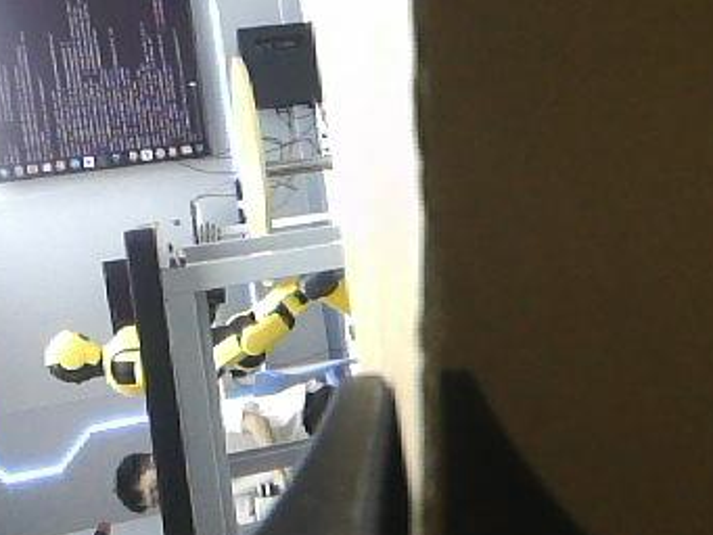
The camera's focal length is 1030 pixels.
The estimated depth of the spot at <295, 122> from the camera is 562.2 cm.
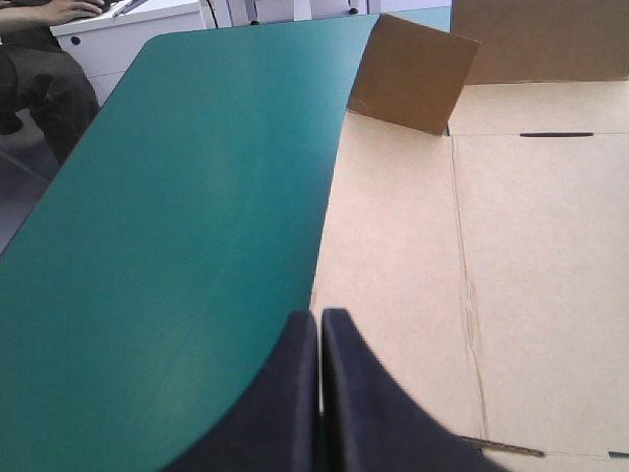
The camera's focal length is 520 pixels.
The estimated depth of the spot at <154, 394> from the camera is 31.6 cm.
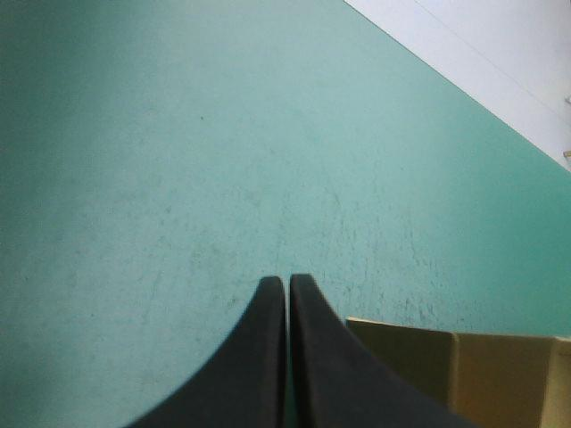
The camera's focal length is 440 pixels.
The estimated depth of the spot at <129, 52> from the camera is 34.6 cm.
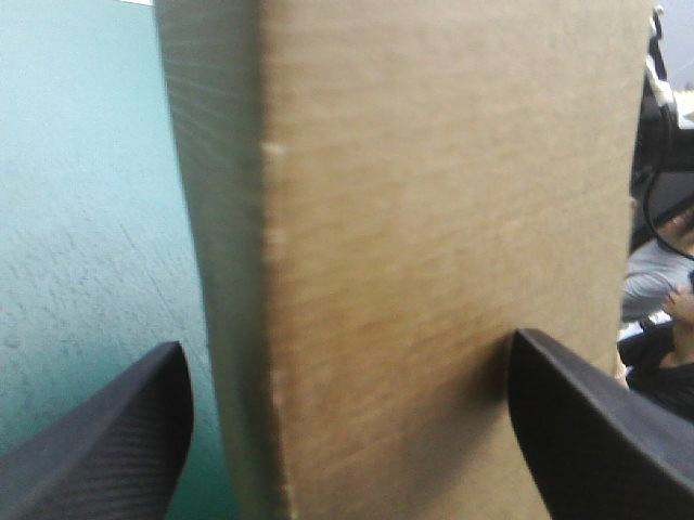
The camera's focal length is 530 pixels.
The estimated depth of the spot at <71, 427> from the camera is 8.3 cm.
